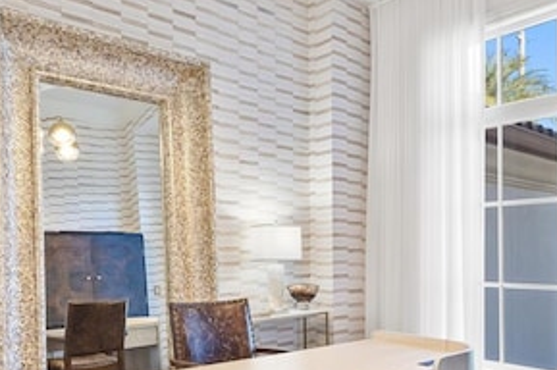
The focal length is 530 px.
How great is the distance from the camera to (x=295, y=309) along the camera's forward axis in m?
3.75

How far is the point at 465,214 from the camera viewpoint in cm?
364

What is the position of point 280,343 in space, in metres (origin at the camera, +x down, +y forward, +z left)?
(1.20, 3.83, -0.01)

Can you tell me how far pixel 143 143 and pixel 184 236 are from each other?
61cm

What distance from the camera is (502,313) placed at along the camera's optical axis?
11.9 ft

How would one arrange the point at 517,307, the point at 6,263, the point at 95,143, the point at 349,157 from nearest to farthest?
the point at 6,263 < the point at 95,143 < the point at 517,307 < the point at 349,157

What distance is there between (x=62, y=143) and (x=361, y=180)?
7.66 feet

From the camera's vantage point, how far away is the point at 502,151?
3803 mm

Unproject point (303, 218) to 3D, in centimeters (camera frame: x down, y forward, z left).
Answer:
(28, 414, -19)

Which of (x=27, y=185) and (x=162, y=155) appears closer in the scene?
(x=27, y=185)

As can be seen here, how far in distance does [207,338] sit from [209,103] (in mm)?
1538

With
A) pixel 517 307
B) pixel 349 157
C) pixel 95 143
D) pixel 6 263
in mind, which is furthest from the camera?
pixel 349 157

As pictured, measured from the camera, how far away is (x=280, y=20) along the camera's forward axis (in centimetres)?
416

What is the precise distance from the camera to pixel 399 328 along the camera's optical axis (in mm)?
3819

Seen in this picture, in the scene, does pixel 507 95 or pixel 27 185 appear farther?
pixel 507 95

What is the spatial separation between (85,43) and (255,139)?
1.33 m

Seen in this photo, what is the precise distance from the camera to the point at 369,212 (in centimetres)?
421

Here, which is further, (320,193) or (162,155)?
(320,193)

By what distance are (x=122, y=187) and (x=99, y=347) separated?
0.92m

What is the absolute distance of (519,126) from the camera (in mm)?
3762

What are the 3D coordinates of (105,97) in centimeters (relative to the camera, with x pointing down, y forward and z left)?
(-49, 306, 99)

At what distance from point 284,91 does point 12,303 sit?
246 centimetres

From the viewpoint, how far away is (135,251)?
9.97 ft
